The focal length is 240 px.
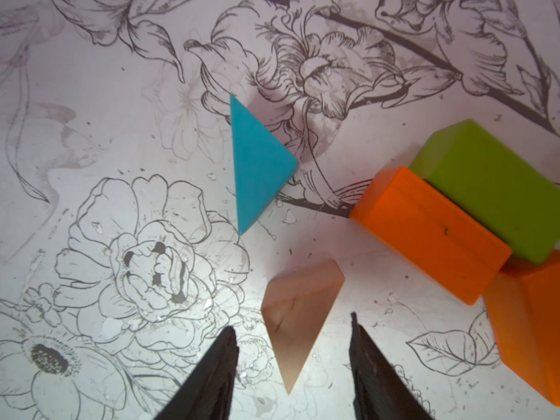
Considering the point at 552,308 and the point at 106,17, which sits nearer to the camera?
the point at 552,308

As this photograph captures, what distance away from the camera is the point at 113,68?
0.133m

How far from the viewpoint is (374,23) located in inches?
4.79

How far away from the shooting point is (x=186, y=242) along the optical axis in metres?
0.138

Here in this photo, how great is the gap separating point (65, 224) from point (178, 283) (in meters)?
0.071

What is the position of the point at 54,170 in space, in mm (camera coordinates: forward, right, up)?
(139, -126, 21)

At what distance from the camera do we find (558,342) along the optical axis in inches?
4.07

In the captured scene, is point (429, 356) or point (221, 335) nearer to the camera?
point (221, 335)

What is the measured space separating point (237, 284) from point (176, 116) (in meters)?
0.094

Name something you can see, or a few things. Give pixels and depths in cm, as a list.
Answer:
- orange brick (431, 233): 10.2 cm
- table (71, 109): 13.6 cm

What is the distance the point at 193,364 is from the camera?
14.3cm

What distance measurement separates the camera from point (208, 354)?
8.0 cm

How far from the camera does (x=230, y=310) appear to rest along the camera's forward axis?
0.455 feet

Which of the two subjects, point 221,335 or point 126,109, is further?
point 126,109

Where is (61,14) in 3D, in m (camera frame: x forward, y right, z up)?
(0.132, -0.118, 0.099)

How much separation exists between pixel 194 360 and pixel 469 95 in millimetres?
208

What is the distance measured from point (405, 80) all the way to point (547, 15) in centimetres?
8.0

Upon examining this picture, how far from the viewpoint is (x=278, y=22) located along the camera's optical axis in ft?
0.410
